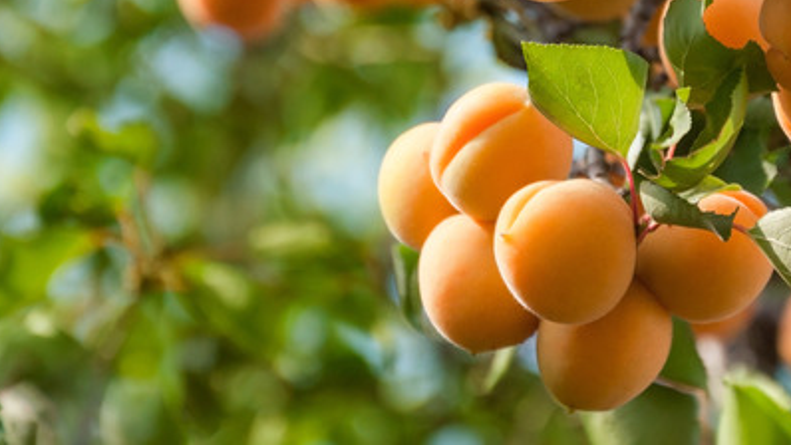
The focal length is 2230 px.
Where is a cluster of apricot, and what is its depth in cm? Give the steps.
Position in the image: (555, 251)
Edge pixels: (384, 159), (726, 318)
Apparent size = √((726 − 384)² + (318 − 159)²) = 377 px
True size ≈ 11.8 cm
Distance from the camera = focal length × true size / apparent size = 2230 × 11.8 / 377 = 69.8 cm
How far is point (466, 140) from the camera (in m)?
0.713
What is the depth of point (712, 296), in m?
0.689
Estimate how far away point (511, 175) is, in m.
0.705
